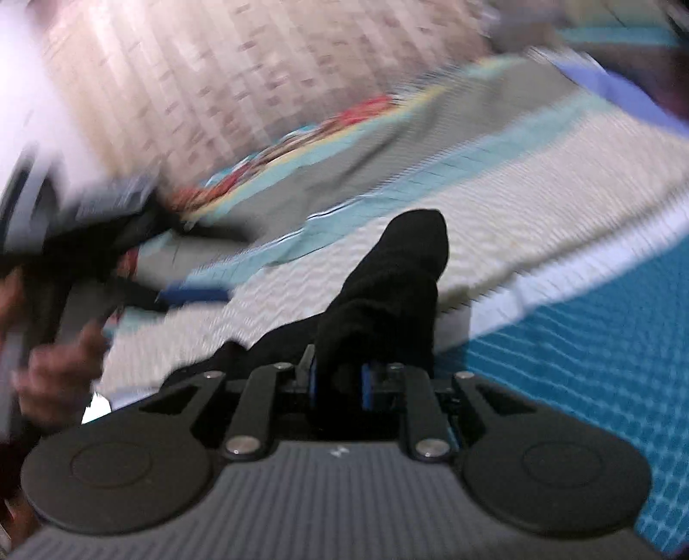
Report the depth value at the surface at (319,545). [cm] 3.3
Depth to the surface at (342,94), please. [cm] 122.1
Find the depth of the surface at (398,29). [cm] 102.6
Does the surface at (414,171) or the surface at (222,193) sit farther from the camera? surface at (222,193)
